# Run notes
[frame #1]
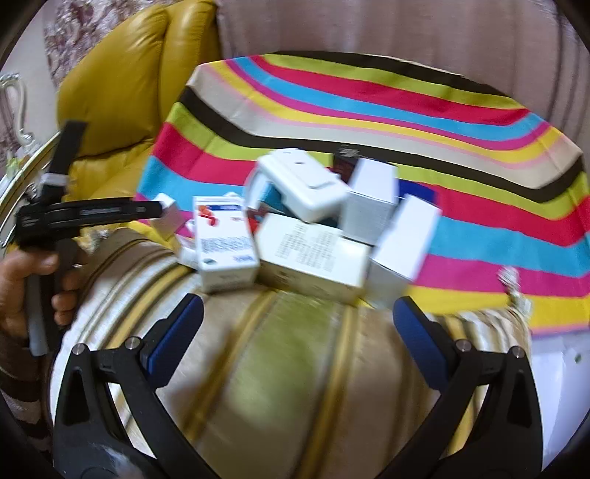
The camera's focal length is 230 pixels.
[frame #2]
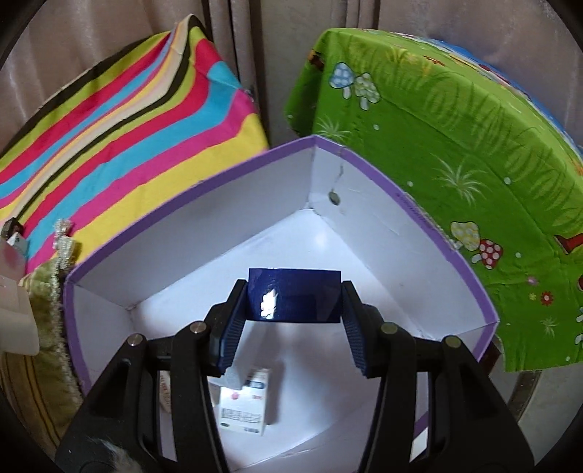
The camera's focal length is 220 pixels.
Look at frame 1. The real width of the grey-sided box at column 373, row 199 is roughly 3.6 cm.
